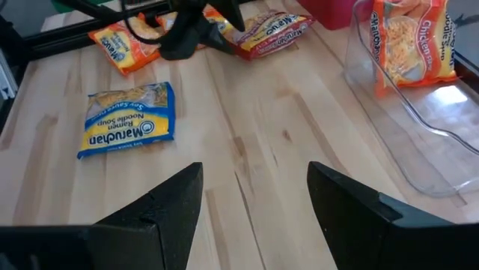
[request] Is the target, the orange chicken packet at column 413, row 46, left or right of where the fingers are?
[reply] Confirmed: right.
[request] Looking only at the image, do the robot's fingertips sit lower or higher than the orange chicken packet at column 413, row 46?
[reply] The robot's fingertips are lower in the image.
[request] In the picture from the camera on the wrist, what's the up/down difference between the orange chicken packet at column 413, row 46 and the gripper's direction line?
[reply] The orange chicken packet at column 413, row 46 is 5.1 centimeters up.
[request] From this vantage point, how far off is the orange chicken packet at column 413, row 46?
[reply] 32.6 centimeters or so.
